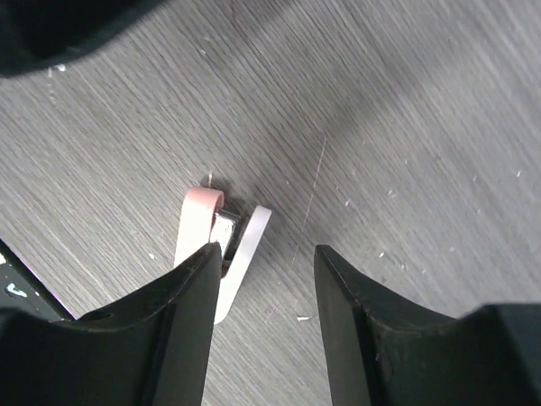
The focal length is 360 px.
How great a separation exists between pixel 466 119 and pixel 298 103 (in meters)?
0.082

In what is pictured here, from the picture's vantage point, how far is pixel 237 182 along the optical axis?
188 millimetres

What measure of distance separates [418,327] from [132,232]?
0.564ft

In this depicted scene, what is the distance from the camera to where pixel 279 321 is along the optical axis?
8.04 inches

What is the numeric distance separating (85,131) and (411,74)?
0.554ft

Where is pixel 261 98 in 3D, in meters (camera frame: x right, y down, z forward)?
(-0.004, -0.052, 0.177)

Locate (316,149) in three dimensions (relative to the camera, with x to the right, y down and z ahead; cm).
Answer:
(2.4, -2.7, 18.1)

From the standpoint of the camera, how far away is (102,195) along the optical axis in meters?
0.196

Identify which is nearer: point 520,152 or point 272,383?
point 520,152

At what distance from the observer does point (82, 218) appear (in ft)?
0.656

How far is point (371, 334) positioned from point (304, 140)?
0.420 ft

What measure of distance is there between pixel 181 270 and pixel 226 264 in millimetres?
73

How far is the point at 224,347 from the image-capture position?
0.211 meters

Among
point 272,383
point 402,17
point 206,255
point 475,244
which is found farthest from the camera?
point 272,383

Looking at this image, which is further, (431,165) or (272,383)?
(272,383)

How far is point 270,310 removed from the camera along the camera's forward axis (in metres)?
0.203

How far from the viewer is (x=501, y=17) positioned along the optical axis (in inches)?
6.33

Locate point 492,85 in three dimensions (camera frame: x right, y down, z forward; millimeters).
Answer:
(106, -56, 167)

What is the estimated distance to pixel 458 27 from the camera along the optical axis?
0.163 m

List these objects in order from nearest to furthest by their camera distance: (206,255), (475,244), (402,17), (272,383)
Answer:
(206,255) < (402,17) < (475,244) < (272,383)

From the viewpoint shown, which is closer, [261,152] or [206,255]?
[206,255]

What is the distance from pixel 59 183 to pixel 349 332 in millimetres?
182

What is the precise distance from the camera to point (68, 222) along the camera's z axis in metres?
0.201
